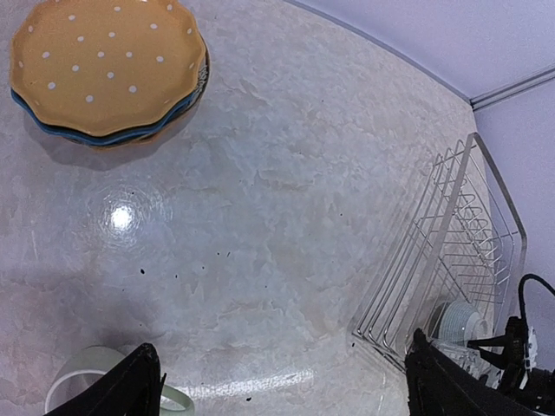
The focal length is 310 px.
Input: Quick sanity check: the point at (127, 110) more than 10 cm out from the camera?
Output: Yes.
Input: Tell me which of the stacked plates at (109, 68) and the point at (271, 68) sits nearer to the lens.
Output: The stacked plates at (109, 68).
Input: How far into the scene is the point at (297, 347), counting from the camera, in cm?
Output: 34.1 cm.
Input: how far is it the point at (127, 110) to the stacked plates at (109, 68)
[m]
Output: 0.050 m.
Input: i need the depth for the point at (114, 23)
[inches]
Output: 9.5 in.
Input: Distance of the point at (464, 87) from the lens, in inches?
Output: 27.4 in.
